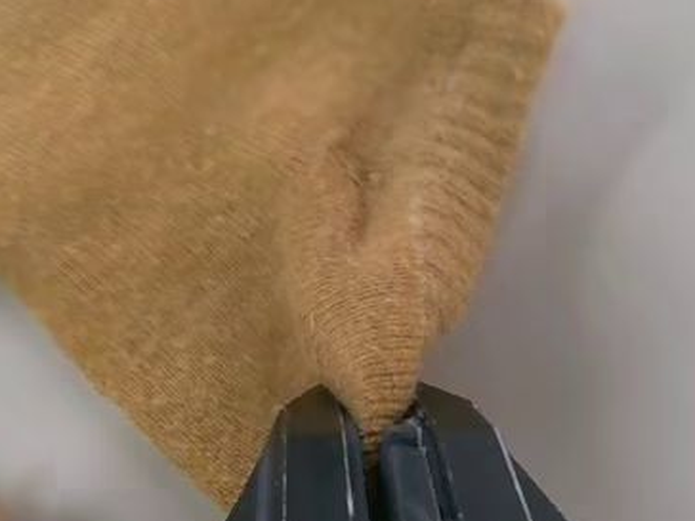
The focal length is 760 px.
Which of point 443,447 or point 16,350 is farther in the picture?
point 16,350

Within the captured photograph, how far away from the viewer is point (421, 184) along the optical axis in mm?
96

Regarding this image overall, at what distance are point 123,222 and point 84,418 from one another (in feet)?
0.098

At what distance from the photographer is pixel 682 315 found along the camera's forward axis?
0.108m

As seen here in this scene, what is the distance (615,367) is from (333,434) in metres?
0.050

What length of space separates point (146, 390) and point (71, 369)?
17 millimetres

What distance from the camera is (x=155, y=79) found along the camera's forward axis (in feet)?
0.373

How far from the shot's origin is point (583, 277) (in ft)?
0.351

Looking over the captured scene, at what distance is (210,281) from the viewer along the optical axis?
102 mm

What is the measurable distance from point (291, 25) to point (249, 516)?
0.074 metres

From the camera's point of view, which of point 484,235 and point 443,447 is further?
point 484,235

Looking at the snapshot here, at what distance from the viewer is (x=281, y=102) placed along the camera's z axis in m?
0.108

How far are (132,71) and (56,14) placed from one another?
19 mm

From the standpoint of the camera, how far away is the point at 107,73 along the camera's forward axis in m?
0.115

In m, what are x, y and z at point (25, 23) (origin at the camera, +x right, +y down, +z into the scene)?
(-0.052, -0.038, 0.122)

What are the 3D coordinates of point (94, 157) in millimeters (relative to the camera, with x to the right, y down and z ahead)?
(-37, -15, 111)

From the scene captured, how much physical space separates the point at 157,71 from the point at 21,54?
0.080 feet

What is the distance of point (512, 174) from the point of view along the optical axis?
11.0 centimetres

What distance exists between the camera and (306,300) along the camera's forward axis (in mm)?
92

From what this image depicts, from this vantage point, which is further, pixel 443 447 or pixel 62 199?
pixel 62 199

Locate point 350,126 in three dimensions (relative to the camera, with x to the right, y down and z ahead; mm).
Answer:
(0, -18, 105)
